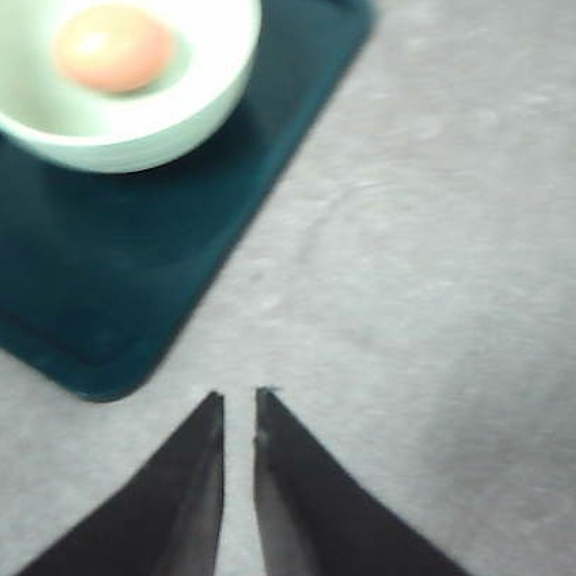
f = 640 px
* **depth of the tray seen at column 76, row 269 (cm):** 30
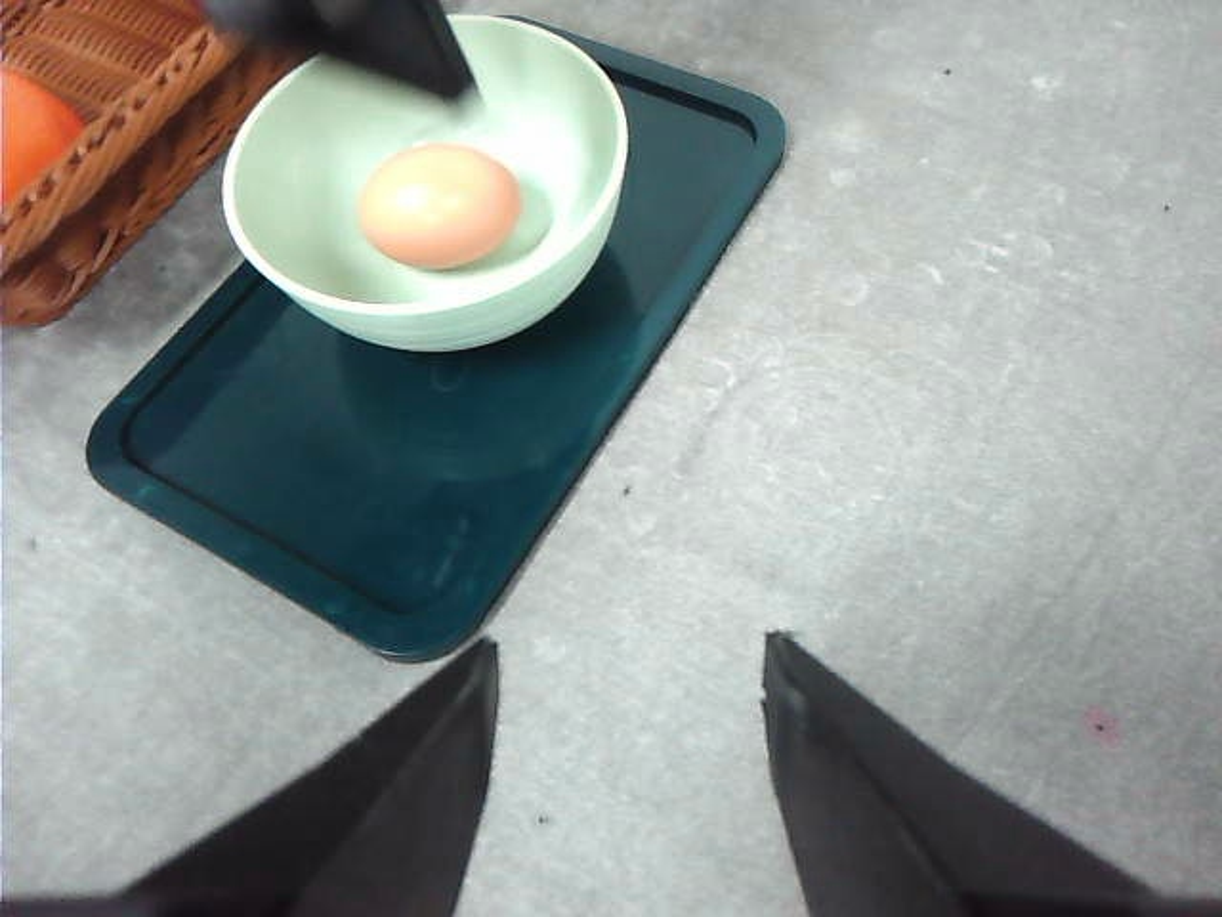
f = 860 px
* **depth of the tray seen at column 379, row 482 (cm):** 30
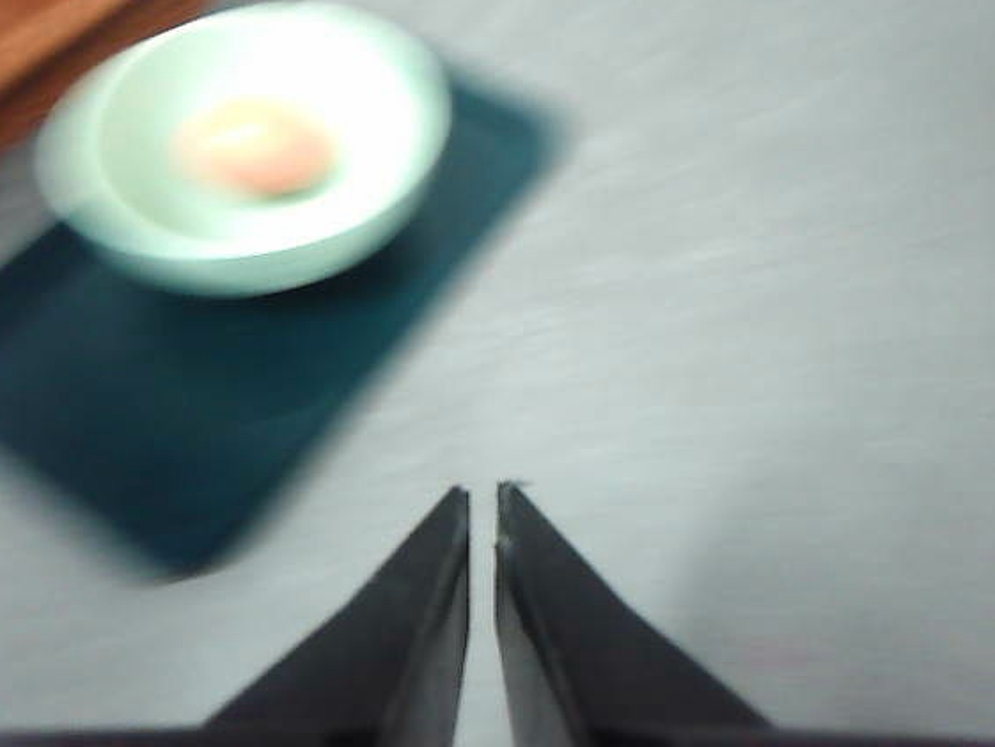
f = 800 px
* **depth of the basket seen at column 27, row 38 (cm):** 35
